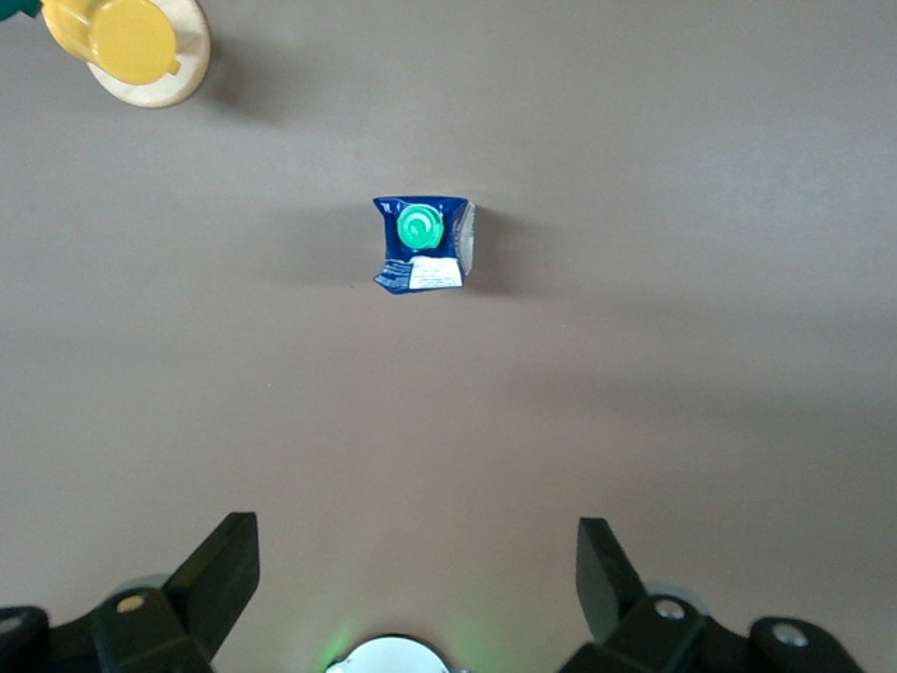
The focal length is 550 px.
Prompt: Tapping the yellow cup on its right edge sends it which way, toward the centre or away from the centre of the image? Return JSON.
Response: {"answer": "away from the centre"}

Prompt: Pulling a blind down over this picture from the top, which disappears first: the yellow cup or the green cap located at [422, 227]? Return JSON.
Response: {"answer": "the yellow cup"}

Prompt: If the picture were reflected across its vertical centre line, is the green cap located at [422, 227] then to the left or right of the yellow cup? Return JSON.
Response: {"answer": "left"}

